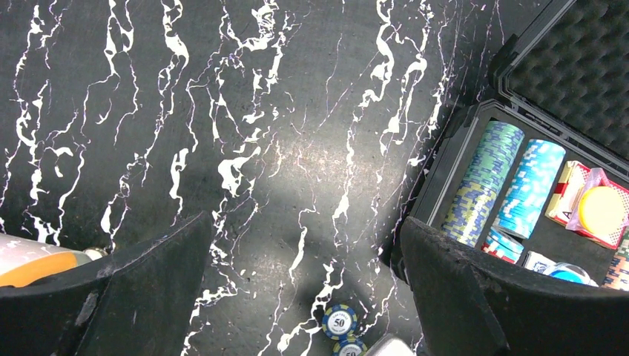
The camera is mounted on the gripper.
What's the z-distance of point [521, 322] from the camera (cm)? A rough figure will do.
That's 6 cm.

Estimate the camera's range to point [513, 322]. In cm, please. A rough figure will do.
I'd estimate 7 cm.

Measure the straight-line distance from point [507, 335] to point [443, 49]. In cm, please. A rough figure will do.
It's about 37 cm.

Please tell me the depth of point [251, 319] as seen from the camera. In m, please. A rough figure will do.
Estimated at 0.35 m.

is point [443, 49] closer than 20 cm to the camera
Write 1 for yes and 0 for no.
0

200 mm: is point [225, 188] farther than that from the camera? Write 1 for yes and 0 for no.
1

